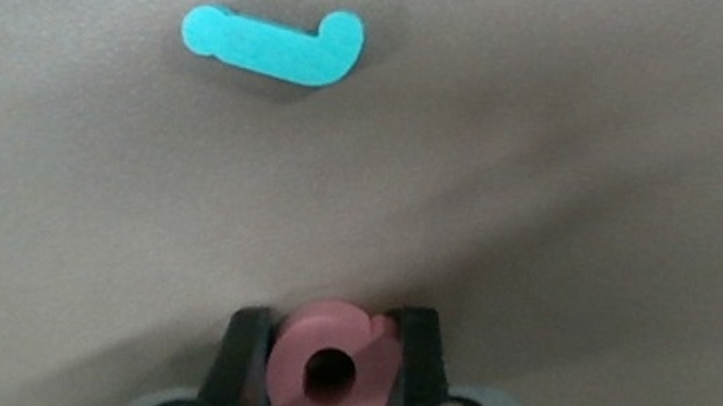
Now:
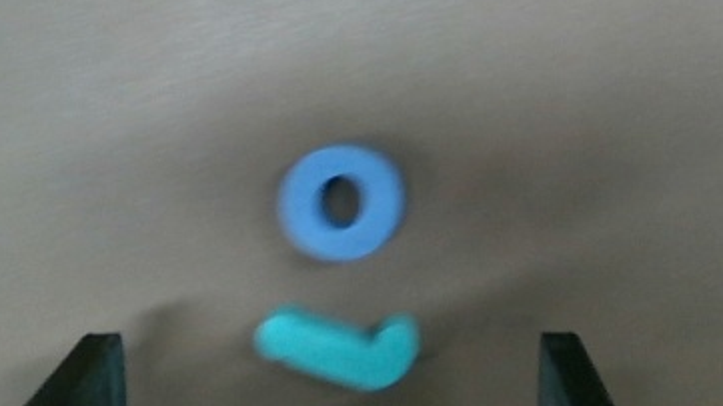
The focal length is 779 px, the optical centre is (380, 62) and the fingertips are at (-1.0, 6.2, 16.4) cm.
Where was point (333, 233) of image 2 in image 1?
out of view
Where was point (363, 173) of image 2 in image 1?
out of view
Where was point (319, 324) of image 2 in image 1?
[251, 18]
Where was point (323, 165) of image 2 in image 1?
out of view
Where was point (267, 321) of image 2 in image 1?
[193, 12]
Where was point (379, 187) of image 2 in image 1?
out of view
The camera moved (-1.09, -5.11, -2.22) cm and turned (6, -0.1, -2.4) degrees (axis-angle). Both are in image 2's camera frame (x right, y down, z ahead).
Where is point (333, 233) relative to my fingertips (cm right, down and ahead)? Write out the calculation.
In image 1: out of view, so can't triangulate
Estimated depth ≈ 16.6 cm
Right of the camera = (x − centre x) × depth / focal length = (333 − 380) × 16.6 / 779 = -1.0 cm
Down from the camera = (y − centre y) × depth / focal length = (233 − 62) × 16.6 / 779 = 3.6 cm
Offset = (right, down, depth) − fingertips = (-1.0, 3.6, 16.6) − (-1.0, 6.2, 16.4) = (0.0, -2.6, 0.2) cm
Between the fingers? no
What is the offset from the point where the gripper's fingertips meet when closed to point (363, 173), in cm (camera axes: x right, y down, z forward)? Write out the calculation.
In image 1: out of view, so can't triangulate
Estimated depth ≈ 16.6 cm
Right of the camera = (x − centre x) × depth / focal length = (363 − 380) × 16.6 / 779 = -0.4 cm
Down from the camera = (y − centre y) × depth / focal length = (173 − 62) × 16.6 / 779 = 2.4 cm
Offset = (right, down, depth) − fingertips = (-0.4, 2.4, 16.6) − (-1.0, 6.2, 16.4) = (0.6, -3.8, 0.2) cm
Between the fingers? no
